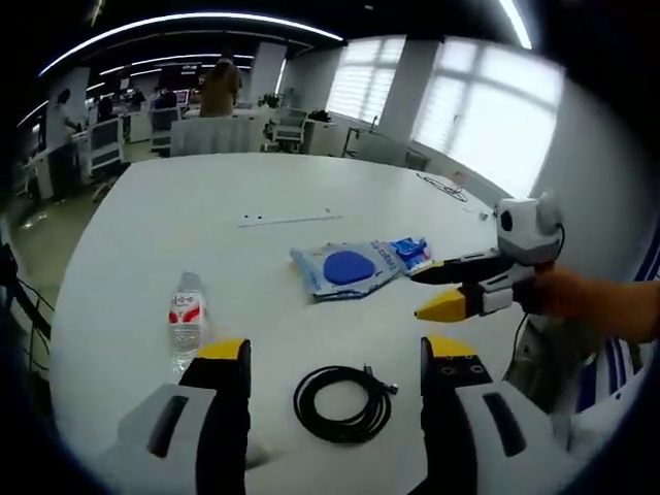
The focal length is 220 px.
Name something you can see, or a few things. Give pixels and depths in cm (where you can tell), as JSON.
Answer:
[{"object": "blue-disc packet", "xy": [350, 270], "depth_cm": 41.3}, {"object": "coiled black cable", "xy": [342, 405]}]

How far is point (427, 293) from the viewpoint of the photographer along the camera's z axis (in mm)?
433

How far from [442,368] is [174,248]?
454 mm

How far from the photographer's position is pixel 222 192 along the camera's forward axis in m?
0.552

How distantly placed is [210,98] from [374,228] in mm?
2479

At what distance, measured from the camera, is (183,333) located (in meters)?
0.184

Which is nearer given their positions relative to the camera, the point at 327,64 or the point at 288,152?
the point at 288,152

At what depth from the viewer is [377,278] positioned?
0.416 meters

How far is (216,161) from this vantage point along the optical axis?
74.5 centimetres

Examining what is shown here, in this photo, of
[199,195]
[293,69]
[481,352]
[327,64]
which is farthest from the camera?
[293,69]

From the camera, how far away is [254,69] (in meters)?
3.792

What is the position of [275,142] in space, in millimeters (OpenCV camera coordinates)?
(-924, -1573, 2990)

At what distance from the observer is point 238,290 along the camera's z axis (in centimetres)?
32.0

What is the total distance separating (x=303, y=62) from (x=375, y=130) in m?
3.758

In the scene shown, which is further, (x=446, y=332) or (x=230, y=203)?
(x=230, y=203)

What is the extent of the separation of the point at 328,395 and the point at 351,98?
426.0 centimetres

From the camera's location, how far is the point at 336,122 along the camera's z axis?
3676 millimetres

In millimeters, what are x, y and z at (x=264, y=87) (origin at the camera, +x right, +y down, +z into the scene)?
(-1834, -4055, 4271)
